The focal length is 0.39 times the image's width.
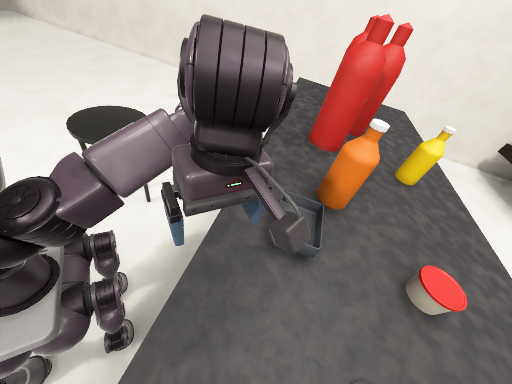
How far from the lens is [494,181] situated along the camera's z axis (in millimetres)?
3483

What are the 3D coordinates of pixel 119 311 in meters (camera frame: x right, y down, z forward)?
(-0.521, 0.456, 0.807)

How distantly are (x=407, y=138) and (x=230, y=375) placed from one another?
5.535 feet

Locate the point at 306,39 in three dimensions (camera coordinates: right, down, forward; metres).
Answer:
(0.770, -2.325, 3.225)

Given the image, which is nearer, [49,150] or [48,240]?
[48,240]

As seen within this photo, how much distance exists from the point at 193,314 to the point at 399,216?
2.682ft

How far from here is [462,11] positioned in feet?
8.56

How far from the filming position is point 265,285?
0.53 m

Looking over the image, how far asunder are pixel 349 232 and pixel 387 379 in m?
0.38

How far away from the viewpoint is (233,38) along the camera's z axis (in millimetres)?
130

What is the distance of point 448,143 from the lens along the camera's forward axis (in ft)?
11.66

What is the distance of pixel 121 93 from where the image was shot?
2.90 metres

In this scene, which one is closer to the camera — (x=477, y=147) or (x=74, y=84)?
(x=74, y=84)

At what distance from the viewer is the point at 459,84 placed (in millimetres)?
3045

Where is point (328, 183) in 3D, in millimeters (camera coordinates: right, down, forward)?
(254, -30, 742)

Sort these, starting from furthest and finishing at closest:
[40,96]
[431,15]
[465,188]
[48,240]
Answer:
[465,188] → [431,15] → [40,96] → [48,240]

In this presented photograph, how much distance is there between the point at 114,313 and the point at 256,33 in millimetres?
1021

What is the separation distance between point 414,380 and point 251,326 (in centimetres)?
36.7

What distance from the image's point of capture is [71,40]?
12.736 feet

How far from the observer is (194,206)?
0.21 meters

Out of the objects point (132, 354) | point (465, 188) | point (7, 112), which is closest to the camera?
point (132, 354)

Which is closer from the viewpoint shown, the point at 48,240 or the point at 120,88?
the point at 48,240

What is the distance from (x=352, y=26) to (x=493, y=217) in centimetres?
315.2
